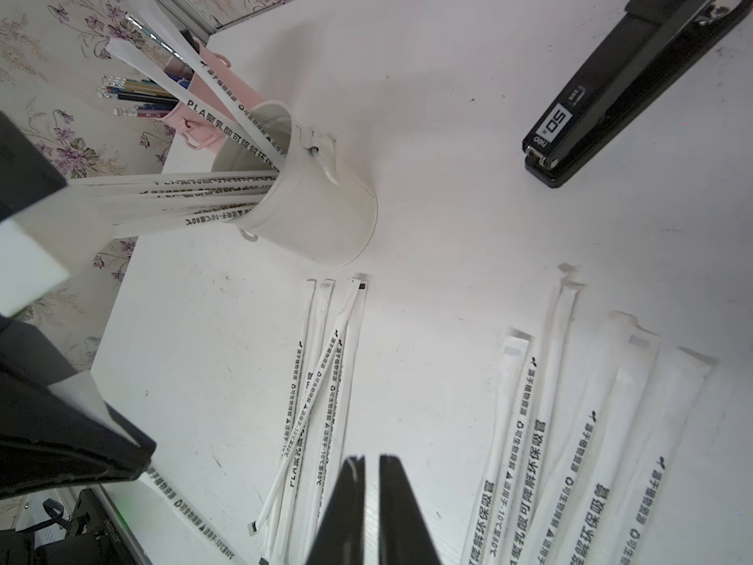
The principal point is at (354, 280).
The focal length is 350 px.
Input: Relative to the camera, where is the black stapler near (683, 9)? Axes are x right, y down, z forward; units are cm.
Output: (17.1, -13.4, 18.4)
